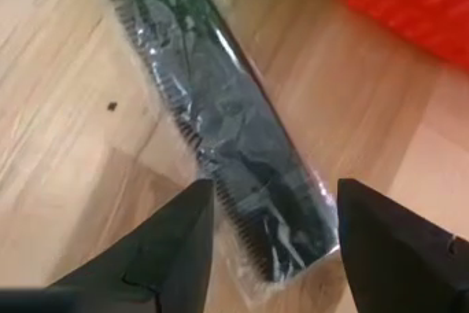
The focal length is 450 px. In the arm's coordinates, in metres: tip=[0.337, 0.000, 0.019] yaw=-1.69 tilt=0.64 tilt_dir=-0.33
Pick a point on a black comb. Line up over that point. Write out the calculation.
Black comb: at (273, 199)
Where the gripper would land: (260, 203)
Offset right in the picture ≈ 0.004 m
Offset up in the picture ≈ 0.000 m
Picture right, in the arm's axes = (cos(yaw), sin(yaw)) = (cos(-1.69), sin(-1.69)) = (-0.119, -0.993)
Picture up, in the arm's axes = (-sin(yaw), cos(yaw)) = (0.993, -0.119)
Move = offset right × picture right + offset up × picture up = 0.004 × (-0.119, -0.993) + 0.000 × (0.993, -0.119) = (0.000, -0.004) m
Target = tip + move = (0.337, 0.000) + (0.000, -0.004) = (0.337, -0.004) m
Length of the move = √(0.000² + (-0.004)²) = 0.004 m
Lined up to begin with (within 0.02 m)? 0.004 < 0.02, so yes
